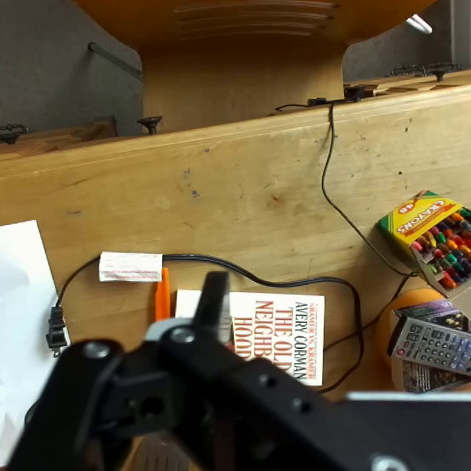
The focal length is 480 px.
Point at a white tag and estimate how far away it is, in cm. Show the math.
Position in the image: (122, 267)
Opposite edges: (99, 266), (161, 267)
Apparent size = √((161 − 99)² + (267 − 266)²) = 62 px
Real size ≈ 6.7 cm
Depth = focal length × real size ÷ apparent size = 480 × 6.7 ÷ 62 = 51.9 cm
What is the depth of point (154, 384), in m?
0.111
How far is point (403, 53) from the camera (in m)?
1.337
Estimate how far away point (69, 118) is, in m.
1.168
